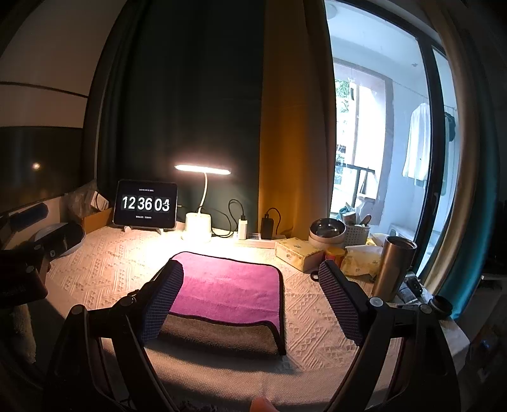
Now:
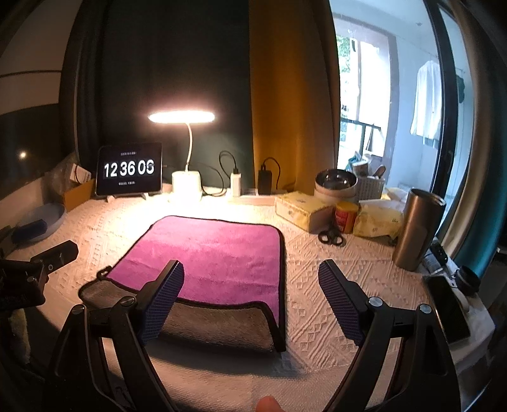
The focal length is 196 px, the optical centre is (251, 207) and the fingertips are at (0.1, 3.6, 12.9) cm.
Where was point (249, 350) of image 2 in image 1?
[260, 353]
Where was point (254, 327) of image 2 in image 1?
[262, 339]
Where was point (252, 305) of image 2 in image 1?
[260, 323]
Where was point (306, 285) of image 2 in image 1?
[299, 311]
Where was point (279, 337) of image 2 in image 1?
[282, 344]
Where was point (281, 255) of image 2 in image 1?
[280, 289]
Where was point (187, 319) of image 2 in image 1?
[212, 332]
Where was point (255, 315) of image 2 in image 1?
[263, 330]
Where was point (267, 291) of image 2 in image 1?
[270, 315]
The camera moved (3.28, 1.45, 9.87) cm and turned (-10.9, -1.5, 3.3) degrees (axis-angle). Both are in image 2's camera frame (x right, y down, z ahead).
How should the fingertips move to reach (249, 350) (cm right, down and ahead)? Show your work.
Match in image 1: (260, 353)
Lens distortion: too large to triangulate
Depth by eye ≈ 17.1 cm
Right of the camera ≈ -0.2 cm
Down from the camera ≈ 15.6 cm
From the fingertips = (right, down, depth) − fingertips = (-0.2, 15.6, 17.1) − (0.1, 3.6, 12.9) = (-0.3, 12.0, 4.2) cm
Would closing now pinch that exact spot? no
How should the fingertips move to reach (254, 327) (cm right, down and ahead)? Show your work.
Match in image 1: (262, 339)
Lens distortion: too large to triangulate
Depth by eye ≈ 20.2 cm
Right of the camera ≈ 0.4 cm
Down from the camera ≈ 14.4 cm
From the fingertips = (right, down, depth) − fingertips = (0.4, 14.4, 20.2) − (0.1, 3.6, 12.9) = (0.3, 10.8, 7.3) cm
Would closing now pinch that exact spot? no
